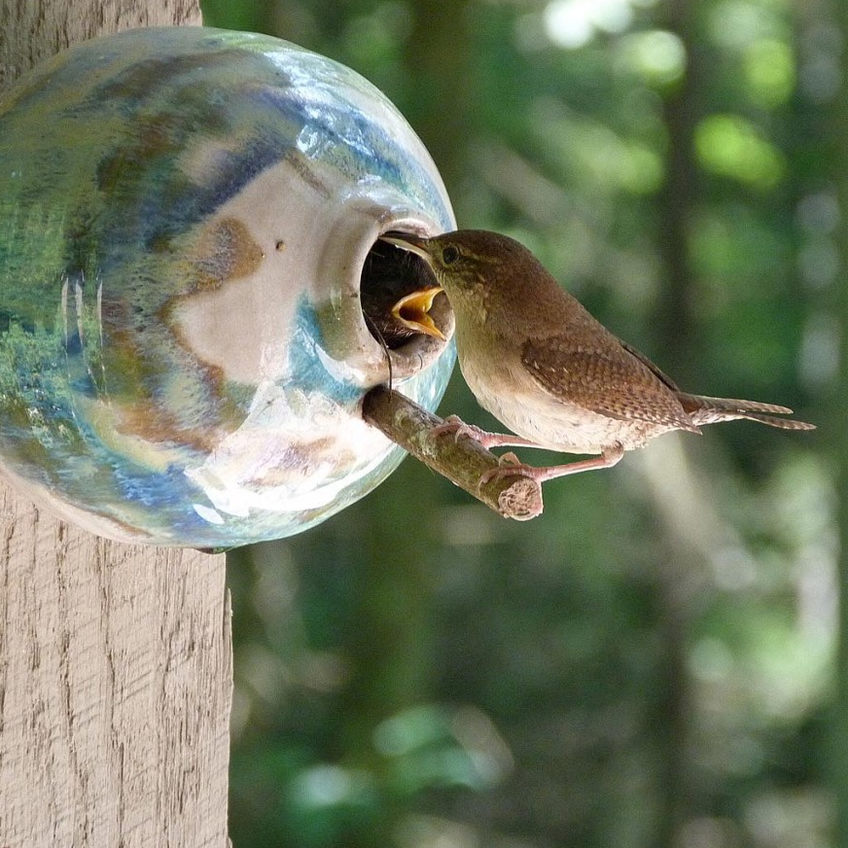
how far away is the round glazed birdhouse at (180, 286) from the wooden perch branch at (451, 455)
A. 0.08 m
B. 0.16 m
Answer: A.
